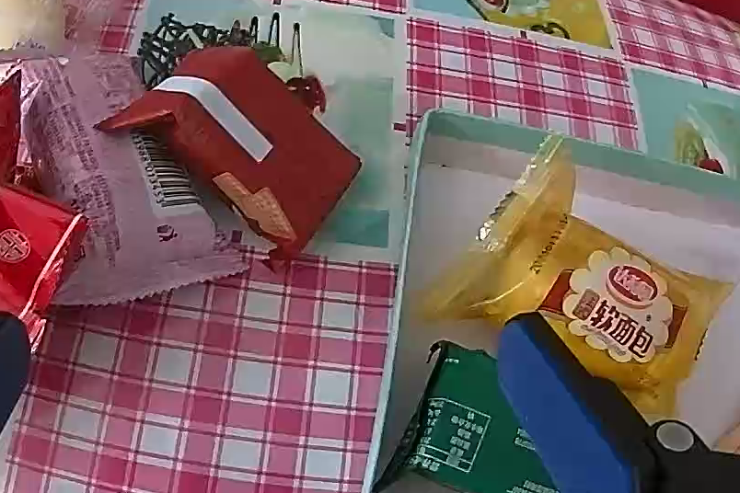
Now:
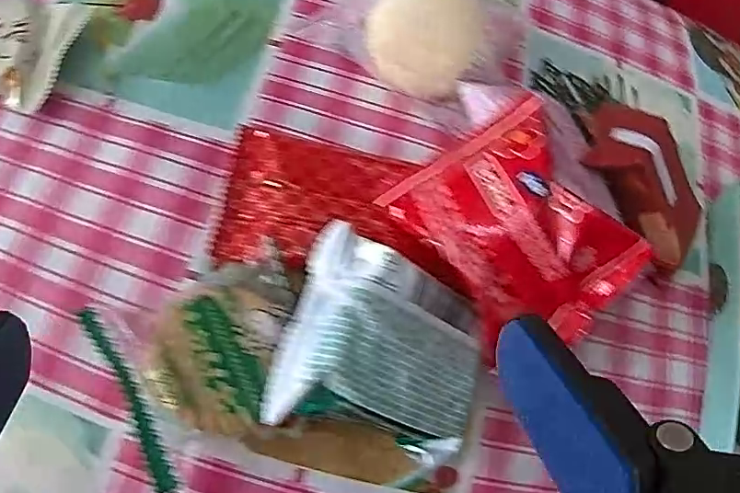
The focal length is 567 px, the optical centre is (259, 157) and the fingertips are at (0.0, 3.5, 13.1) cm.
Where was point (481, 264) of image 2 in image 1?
out of view
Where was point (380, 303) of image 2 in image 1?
out of view
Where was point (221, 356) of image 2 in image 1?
out of view
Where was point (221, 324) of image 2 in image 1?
out of view
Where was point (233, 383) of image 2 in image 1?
out of view
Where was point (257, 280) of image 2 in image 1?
out of view
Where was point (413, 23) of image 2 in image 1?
out of view
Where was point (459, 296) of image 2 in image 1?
out of view
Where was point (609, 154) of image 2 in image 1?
[140, 109]
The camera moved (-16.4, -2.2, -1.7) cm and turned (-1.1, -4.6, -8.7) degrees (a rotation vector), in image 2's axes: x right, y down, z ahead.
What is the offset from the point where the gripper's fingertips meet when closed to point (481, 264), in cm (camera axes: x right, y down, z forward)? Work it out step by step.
Match in image 1: out of view, so can't triangulate
Depth by eye ≈ 17.4 cm
Right of the camera ≈ 7.3 cm
Down from the camera ≈ 3.5 cm
From the fingertips = (right, down, depth) - fingertips = (7.3, 3.5, 17.4) - (0.0, 3.5, 13.1) = (7.3, 0.0, 4.3) cm
Between the fingers? no
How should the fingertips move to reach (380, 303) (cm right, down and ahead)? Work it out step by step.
Match in image 1: out of view, so can't triangulate
Depth by eye ≈ 16.6 cm
Right of the camera ≈ 3.7 cm
Down from the camera ≈ 4.4 cm
From the fingertips = (right, down, depth) - fingertips = (3.7, 4.4, 16.6) - (0.0, 3.5, 13.1) = (3.7, 0.9, 3.5) cm
Between the fingers? no
